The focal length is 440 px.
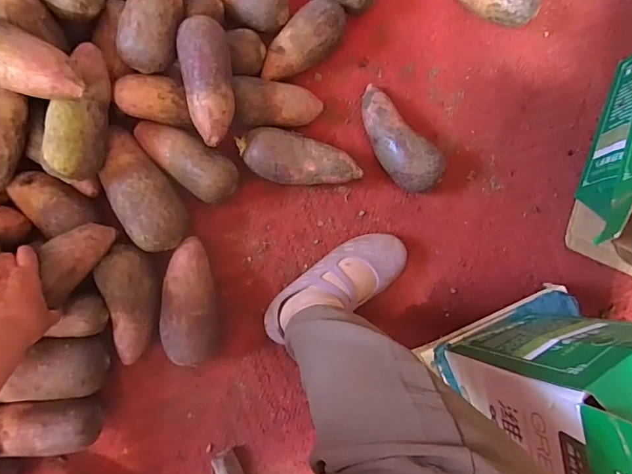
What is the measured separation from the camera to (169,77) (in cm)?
60.2

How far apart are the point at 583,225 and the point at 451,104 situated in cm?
29.5

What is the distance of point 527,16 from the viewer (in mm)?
690

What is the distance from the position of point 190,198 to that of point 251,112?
6.01 inches

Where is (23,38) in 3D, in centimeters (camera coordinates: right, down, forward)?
(-31.9, -21.7, 47.6)

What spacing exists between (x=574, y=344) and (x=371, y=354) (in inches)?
8.07

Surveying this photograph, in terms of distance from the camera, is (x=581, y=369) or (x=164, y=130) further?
(x=164, y=130)

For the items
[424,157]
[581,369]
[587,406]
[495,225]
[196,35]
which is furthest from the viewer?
[495,225]

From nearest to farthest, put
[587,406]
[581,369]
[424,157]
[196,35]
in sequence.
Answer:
[587,406]
[581,369]
[196,35]
[424,157]

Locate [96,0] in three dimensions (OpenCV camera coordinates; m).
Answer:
(-0.285, -0.308, 0.566)

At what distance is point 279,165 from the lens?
633mm

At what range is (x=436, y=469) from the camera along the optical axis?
0.272 m

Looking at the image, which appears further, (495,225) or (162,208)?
(495,225)

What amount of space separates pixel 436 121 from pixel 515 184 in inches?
6.63

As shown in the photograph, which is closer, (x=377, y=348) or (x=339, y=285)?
(x=377, y=348)

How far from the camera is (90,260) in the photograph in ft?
1.816

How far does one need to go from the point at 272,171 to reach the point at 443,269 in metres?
0.316

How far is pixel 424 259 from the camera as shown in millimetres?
712

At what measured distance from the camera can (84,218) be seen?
1.928ft

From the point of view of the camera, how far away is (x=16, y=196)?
1.915ft

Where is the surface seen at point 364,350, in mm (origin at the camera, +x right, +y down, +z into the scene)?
(44, 102, 398)

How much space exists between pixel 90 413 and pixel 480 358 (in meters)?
0.499

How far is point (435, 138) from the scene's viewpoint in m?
0.734
